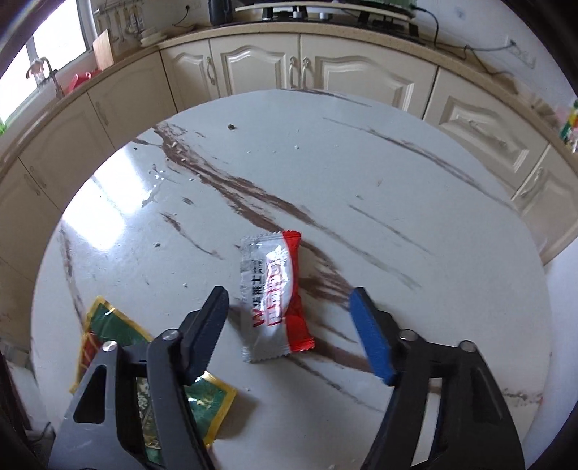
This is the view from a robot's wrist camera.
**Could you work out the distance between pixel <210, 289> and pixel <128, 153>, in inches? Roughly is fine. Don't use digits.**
nine inches

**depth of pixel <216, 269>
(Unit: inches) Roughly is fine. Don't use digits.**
five inches

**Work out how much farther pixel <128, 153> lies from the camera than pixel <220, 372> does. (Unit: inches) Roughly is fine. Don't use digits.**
five inches

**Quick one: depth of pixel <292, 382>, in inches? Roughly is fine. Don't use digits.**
four inches

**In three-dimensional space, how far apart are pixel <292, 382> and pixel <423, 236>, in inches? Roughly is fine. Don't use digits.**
five inches

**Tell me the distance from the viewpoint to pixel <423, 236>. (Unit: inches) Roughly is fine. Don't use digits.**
six inches

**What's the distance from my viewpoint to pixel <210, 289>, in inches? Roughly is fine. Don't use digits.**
five inches

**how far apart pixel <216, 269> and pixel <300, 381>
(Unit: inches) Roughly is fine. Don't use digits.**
three inches

